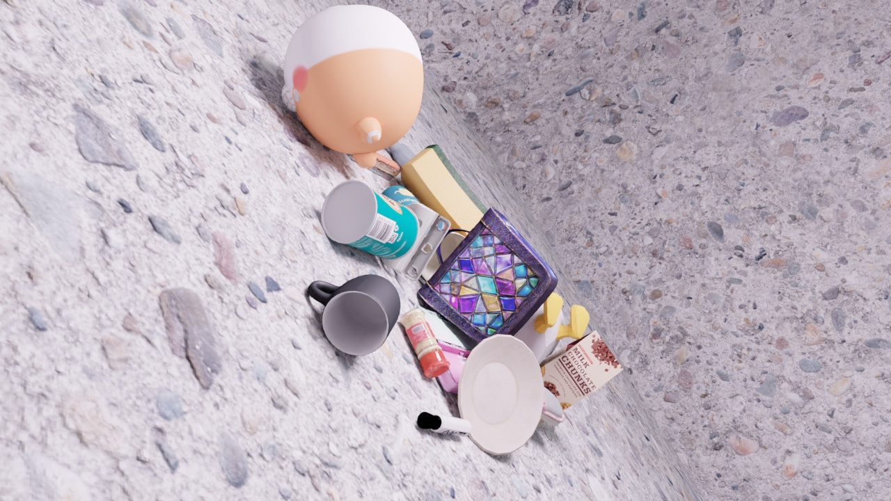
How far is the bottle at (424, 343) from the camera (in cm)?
99.3
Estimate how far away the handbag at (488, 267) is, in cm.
117.0
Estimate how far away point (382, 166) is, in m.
1.379
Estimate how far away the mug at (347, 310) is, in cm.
82.3
